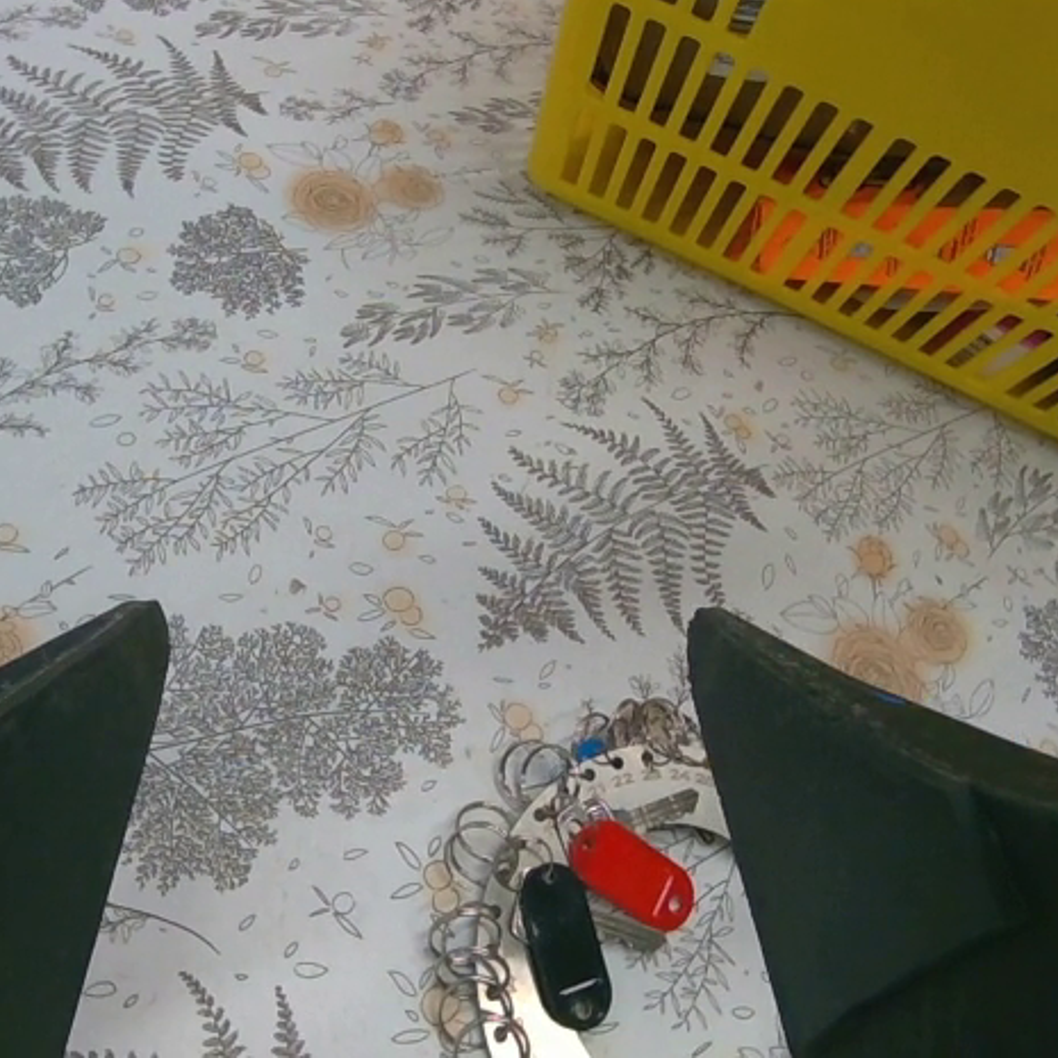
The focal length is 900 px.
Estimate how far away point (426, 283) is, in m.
0.40
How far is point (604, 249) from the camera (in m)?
0.44
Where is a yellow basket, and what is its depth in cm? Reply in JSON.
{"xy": [918, 153], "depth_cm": 34.1}
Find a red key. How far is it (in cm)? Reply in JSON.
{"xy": [615, 863], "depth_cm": 28.8}
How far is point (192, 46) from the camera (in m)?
0.44
